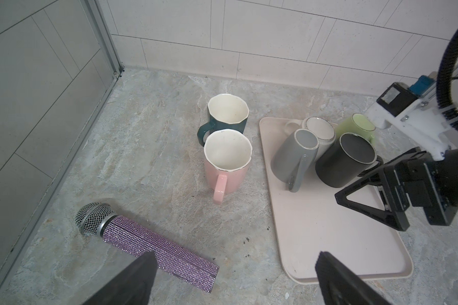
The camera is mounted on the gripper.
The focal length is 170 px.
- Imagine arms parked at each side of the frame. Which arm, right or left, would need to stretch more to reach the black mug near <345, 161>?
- left
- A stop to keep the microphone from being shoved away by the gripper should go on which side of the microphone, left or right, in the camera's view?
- left
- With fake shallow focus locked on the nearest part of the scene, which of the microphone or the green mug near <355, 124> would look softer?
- the green mug
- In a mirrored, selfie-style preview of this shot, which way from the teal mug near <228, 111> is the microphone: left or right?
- right
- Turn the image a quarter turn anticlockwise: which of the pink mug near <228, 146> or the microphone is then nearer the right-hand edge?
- the microphone
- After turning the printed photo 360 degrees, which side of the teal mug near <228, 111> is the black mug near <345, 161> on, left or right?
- right
